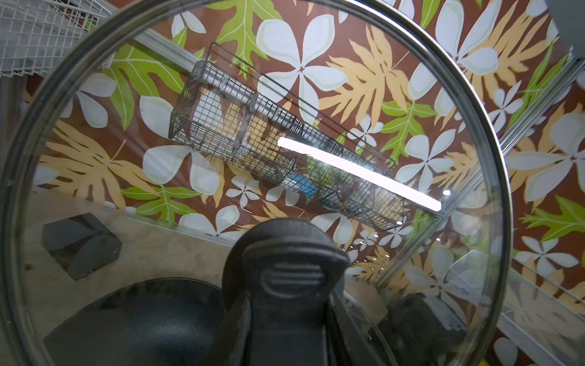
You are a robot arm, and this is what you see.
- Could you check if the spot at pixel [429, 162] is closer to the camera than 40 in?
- yep
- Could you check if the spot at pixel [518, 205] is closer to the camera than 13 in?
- nope
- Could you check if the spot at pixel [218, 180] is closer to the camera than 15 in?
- nope
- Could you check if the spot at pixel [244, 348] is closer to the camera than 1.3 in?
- nope
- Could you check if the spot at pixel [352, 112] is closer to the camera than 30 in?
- yep
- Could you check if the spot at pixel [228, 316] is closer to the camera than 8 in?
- yep
